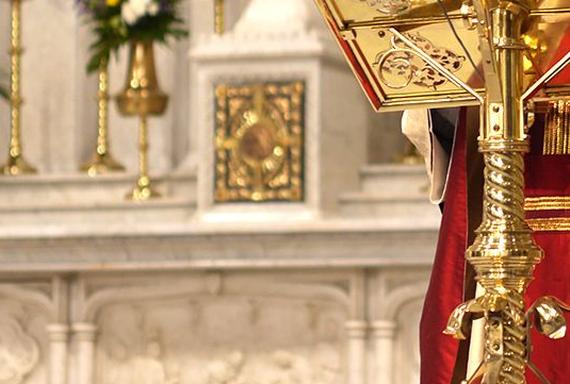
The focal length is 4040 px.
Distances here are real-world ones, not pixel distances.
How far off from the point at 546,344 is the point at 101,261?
24.0 feet

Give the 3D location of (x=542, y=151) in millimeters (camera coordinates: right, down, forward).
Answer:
(488, -77, 7643)

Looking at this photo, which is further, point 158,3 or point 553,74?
point 158,3

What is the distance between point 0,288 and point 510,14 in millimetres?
8616

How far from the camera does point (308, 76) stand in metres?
15.0

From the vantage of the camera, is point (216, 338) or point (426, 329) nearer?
point (426, 329)

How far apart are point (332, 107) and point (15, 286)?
4.50 ft

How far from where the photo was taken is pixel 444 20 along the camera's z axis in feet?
23.2

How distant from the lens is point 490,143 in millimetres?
6771

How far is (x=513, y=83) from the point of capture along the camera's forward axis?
6.80 m

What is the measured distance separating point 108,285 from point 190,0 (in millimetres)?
3413

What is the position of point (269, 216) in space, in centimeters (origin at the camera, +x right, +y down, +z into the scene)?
(-6, 9, 1485)

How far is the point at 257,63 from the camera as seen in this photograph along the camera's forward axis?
15.1m

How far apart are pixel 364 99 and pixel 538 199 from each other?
8296mm

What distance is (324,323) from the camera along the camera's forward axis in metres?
14.6

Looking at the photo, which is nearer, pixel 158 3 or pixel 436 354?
pixel 436 354

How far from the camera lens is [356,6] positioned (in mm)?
7088

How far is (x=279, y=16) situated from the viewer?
50.5 feet

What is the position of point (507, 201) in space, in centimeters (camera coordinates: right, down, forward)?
(37, 2, 669)

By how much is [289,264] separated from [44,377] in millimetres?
1201

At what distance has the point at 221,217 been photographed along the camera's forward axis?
14.9 meters
